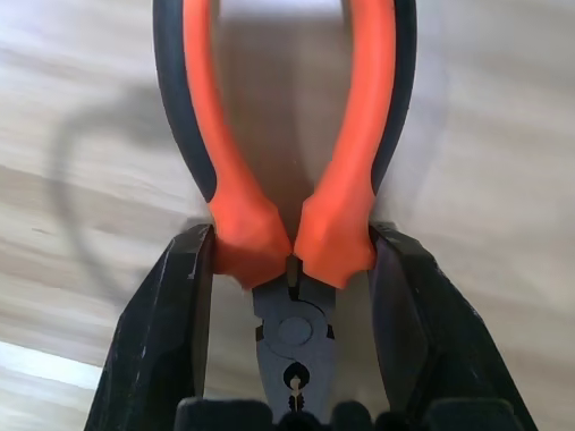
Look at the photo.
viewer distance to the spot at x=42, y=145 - 4.4 in
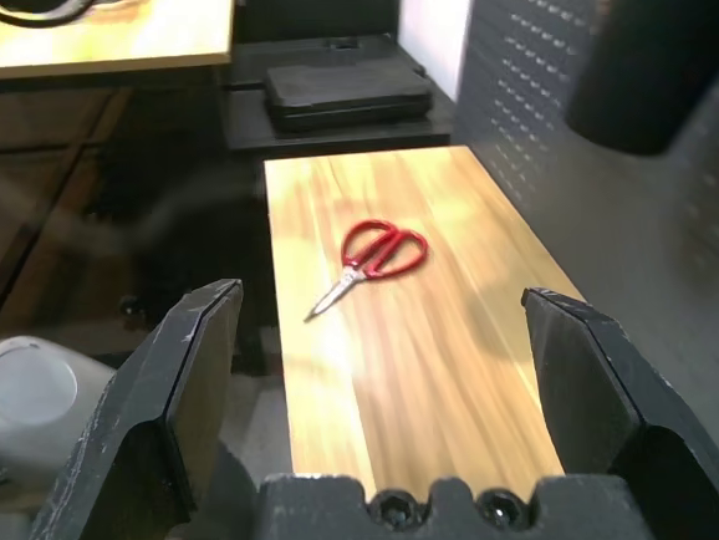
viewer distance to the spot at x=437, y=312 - 17.2 in
